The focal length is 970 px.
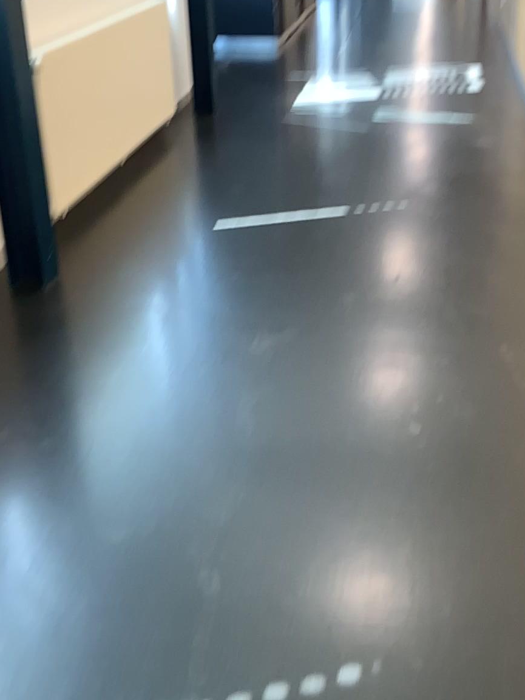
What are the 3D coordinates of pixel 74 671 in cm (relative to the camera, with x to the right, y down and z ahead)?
(-39, 68, 214)

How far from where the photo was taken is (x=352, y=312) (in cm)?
375

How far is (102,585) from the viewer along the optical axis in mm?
2386

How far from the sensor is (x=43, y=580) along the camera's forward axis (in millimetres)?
2409

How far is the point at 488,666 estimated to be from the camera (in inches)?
82.1

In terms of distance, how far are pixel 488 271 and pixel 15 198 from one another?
6.57ft

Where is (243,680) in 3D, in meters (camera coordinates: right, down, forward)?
(-0.04, 0.69, 2.10)

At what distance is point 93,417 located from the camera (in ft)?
10.2

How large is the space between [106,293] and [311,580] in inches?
77.2

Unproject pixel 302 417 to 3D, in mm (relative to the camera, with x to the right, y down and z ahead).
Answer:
(127, 208, 3058)

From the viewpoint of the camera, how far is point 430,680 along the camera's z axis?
6.75 ft

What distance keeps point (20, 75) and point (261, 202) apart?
1.47 meters

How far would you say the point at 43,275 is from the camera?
13.4ft

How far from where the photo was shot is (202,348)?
351cm

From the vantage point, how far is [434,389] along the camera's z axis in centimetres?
319
